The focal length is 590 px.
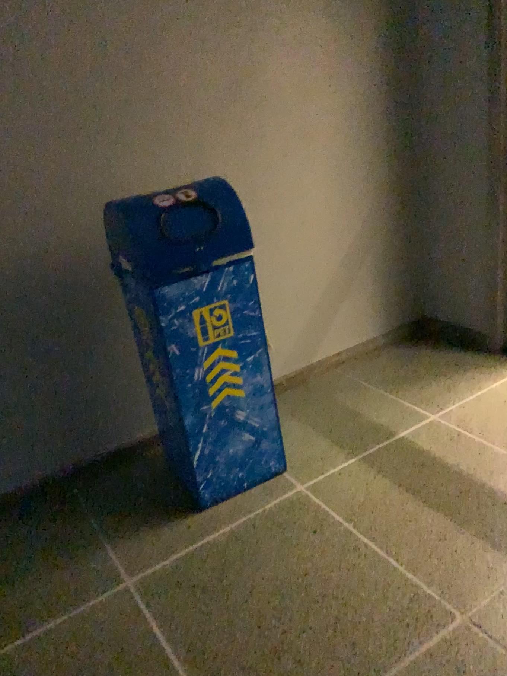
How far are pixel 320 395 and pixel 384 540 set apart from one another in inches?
38.1

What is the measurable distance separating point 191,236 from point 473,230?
153 centimetres

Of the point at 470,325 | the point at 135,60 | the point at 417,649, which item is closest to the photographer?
the point at 417,649

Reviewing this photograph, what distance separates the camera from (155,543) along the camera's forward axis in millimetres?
2014

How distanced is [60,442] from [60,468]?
0.37ft

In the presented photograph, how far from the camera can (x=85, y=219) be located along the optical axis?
85.9 inches

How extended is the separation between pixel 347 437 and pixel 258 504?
51 cm

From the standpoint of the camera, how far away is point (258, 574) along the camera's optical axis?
1.82 metres

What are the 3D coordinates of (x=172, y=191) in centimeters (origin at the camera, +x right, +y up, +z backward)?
(-25, 45, -183)

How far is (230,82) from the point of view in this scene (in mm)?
2309

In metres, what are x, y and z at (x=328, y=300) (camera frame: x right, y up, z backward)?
(0.36, 0.18, -2.86)

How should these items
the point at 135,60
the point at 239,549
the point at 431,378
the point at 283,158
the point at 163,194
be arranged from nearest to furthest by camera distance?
the point at 163,194 < the point at 239,549 < the point at 135,60 < the point at 283,158 < the point at 431,378

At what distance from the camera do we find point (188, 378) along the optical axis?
6.37 ft

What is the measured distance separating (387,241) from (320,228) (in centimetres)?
44

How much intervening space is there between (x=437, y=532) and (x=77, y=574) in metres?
1.16

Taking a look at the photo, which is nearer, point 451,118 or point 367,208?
point 451,118

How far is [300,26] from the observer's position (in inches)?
94.4

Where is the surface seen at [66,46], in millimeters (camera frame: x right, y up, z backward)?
(-623, 969, -1972)

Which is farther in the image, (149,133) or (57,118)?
(149,133)

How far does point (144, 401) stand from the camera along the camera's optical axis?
2.53 metres

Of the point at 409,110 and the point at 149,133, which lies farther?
the point at 409,110

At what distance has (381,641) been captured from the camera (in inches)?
60.8

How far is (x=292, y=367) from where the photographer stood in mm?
2859
